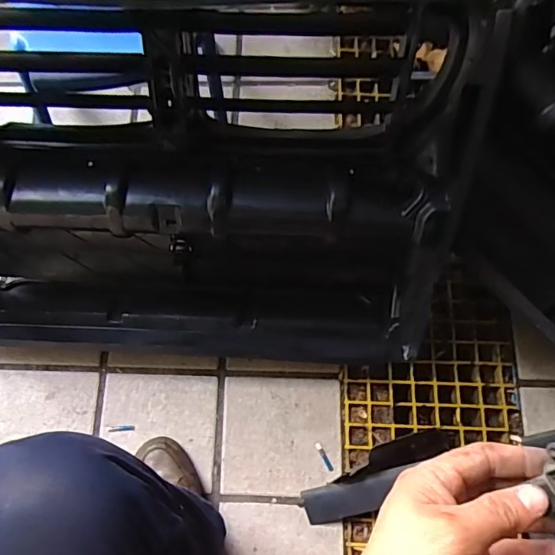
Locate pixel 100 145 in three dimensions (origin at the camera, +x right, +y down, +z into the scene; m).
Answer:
(-0.267, -0.193, 0.786)

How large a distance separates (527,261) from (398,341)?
0.28m

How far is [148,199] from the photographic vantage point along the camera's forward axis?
730 millimetres

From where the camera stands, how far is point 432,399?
0.89 m

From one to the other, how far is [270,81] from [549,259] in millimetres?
644

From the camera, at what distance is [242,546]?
2.497 feet

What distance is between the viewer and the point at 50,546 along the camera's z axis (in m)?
0.27

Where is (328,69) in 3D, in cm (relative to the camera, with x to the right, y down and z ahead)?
(10.0, -42.4, 116.0)

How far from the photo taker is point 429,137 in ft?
2.53

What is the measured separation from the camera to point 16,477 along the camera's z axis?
0.29 m

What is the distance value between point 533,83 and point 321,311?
0.45m

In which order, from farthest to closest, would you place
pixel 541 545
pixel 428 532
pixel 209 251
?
pixel 209 251 > pixel 541 545 > pixel 428 532

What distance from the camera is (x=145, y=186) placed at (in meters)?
0.73

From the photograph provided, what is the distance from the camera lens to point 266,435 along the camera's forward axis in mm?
834

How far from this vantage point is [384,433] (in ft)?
2.79

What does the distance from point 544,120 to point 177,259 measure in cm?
59.0

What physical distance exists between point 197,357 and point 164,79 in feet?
1.42

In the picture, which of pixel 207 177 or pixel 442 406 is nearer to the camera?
pixel 207 177

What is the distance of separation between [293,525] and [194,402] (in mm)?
261

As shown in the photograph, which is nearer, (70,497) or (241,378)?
(70,497)

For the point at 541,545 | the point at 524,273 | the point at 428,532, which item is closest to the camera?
the point at 428,532

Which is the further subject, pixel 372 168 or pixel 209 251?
pixel 209 251

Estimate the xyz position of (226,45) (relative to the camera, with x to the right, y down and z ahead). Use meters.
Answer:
(-0.115, -0.483, 1.173)
